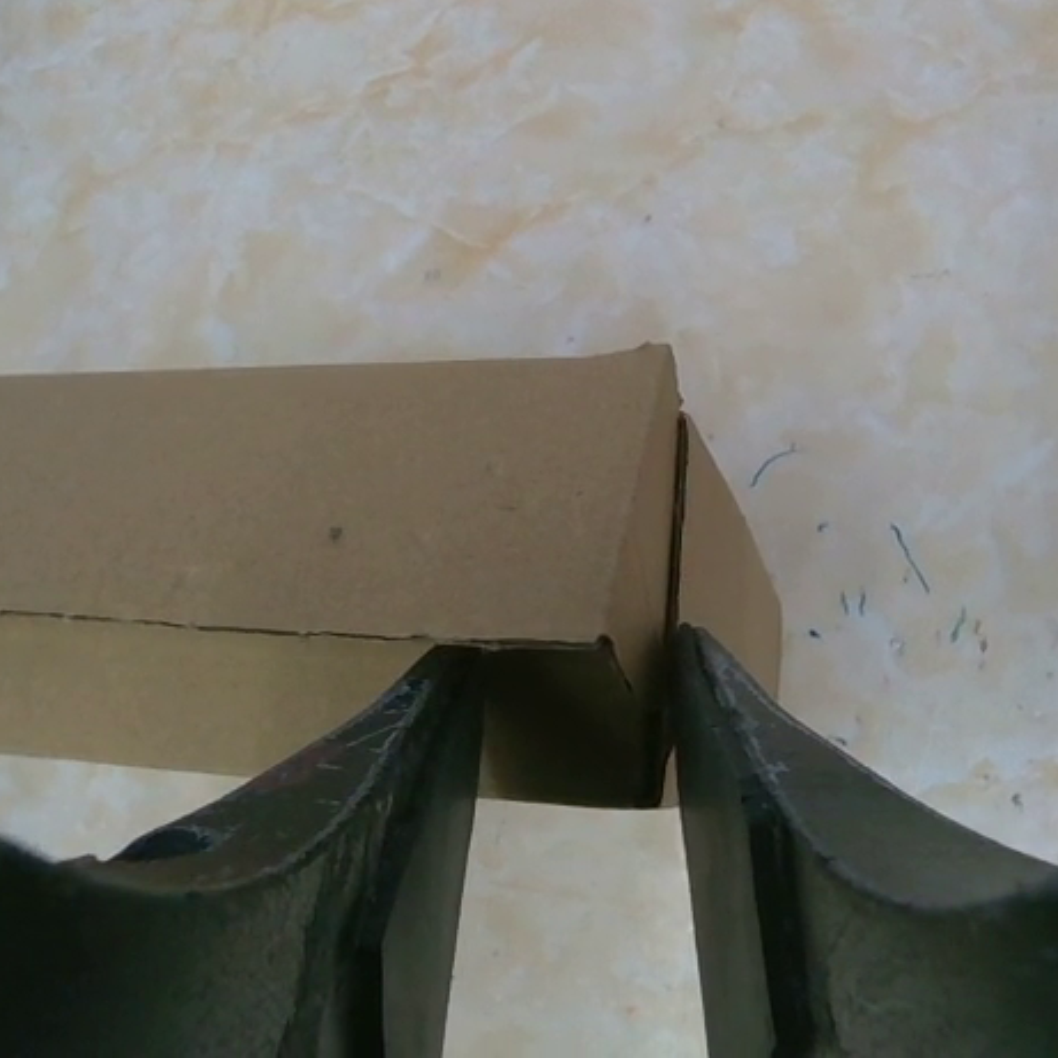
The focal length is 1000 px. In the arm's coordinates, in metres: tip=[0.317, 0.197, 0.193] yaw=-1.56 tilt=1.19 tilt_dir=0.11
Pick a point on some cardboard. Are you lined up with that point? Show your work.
Cardboard: pixel (92, 565)
Spot straight below the gripper: (577, 650)
Error right in the image ≈ -0.071 m
Error up in the image ≈ 0.013 m
Image right, in the arm's axes = (cos(yaw), sin(yaw)) = (cos(-1.56), sin(-1.56)) = (0.011, -1.000)
Image up, in the arm's axes = (-sin(yaw), cos(yaw)) = (1.000, 0.011)
Move = error right × image right + error up × image up = -0.071 × (0.011, -1.000) + 0.013 × (1.000, 0.011) = (0.012, 0.071) m
Goal = tip + move = (0.317, 0.197) + (0.012, 0.071) = (0.329, 0.268) m
Length of the move = √(0.012² + 0.071²) = 0.072 m
Lined up (within 0.02 m)? 0.072 ≥ 0.02, so no
